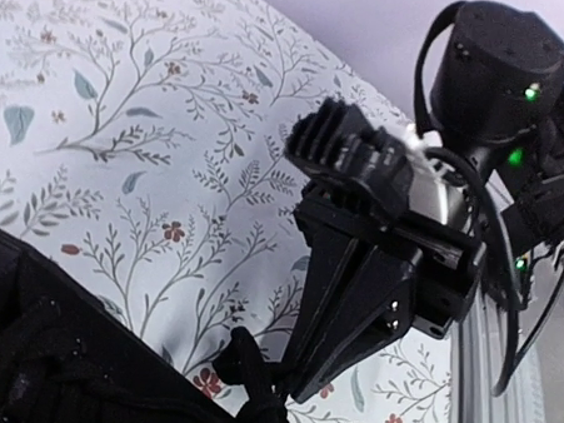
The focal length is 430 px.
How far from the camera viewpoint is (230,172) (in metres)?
0.296

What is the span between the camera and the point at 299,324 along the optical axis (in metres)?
0.189

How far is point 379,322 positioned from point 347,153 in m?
0.113

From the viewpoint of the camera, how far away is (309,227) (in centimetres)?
21.9

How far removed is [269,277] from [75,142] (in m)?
0.144

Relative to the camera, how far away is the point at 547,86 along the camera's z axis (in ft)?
0.585

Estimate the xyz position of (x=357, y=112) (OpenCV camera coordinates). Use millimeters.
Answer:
(24, -33, 136)

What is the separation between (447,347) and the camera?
1.075ft

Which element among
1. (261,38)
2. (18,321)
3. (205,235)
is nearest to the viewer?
(18,321)

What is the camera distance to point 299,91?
439mm

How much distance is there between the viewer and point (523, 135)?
22.4 centimetres

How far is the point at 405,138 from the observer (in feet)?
0.472

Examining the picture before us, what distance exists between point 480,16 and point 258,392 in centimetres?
19.8

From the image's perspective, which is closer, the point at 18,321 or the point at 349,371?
the point at 18,321

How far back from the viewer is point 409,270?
180mm

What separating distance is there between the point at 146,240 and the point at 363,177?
137 mm

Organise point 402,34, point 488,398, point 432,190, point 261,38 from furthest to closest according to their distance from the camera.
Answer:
point 402,34 > point 261,38 > point 488,398 > point 432,190

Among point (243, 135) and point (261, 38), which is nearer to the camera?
point (243, 135)

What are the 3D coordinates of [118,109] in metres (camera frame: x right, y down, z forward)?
(-0.109, -0.069, 0.267)

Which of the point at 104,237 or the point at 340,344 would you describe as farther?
the point at 104,237

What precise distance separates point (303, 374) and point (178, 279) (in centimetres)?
8.4

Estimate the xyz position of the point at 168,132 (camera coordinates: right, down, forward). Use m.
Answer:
(-0.078, -0.055, 0.283)

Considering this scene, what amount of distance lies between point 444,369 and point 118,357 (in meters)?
0.264
